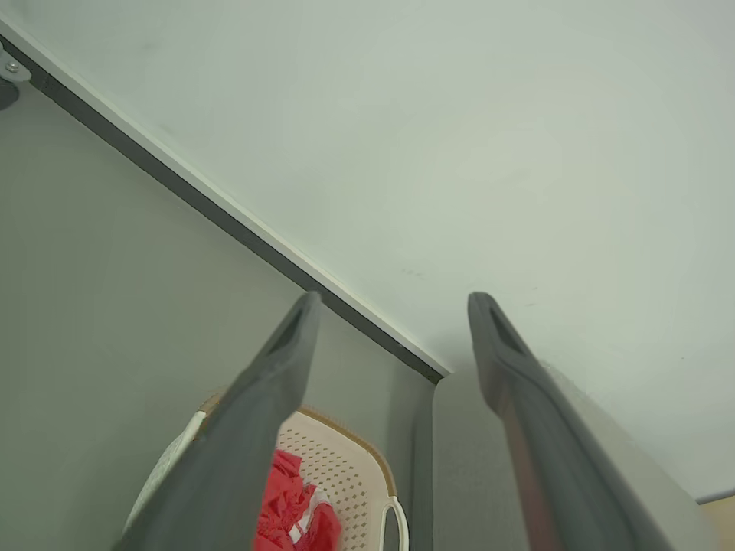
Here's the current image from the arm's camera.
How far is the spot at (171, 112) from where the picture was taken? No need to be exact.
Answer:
61 centimetres
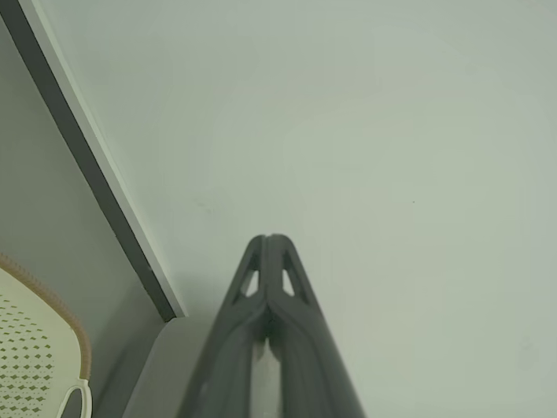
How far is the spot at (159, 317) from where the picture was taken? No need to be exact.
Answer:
86 centimetres
